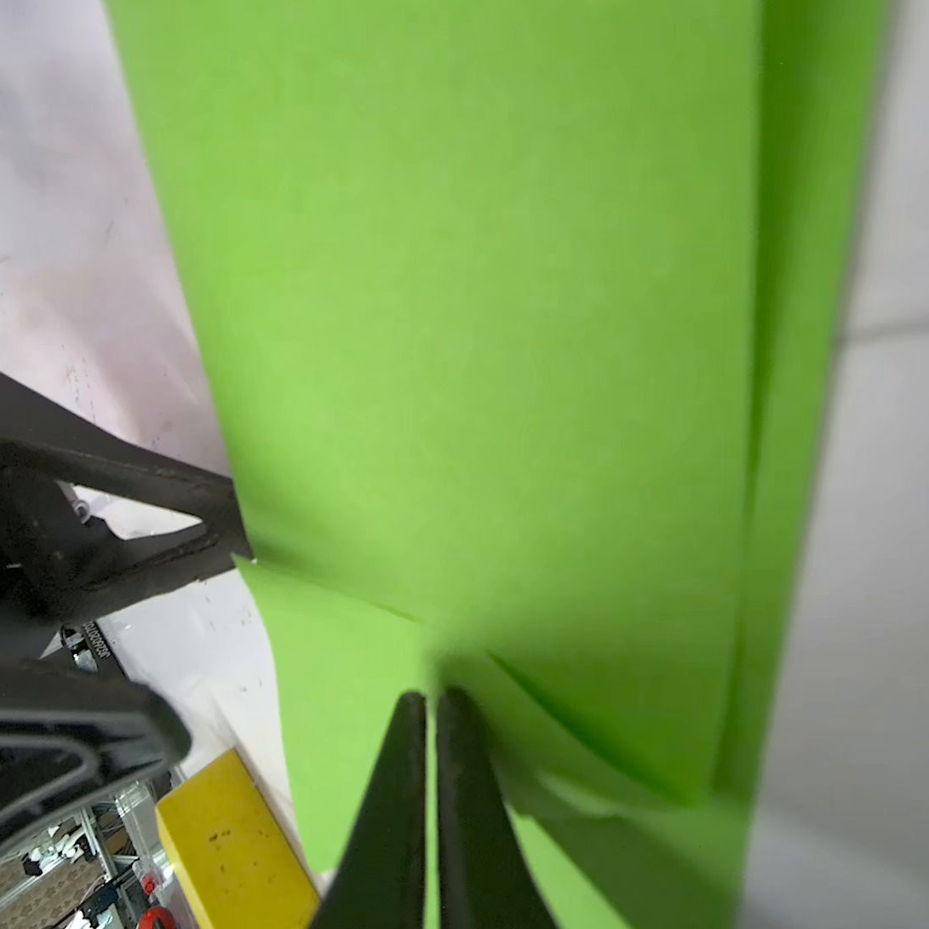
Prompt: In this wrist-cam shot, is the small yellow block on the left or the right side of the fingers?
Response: left

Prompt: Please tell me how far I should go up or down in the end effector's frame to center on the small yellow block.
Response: down: 12.7 centimetres

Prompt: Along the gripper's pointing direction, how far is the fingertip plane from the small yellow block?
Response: 4.0 centimetres

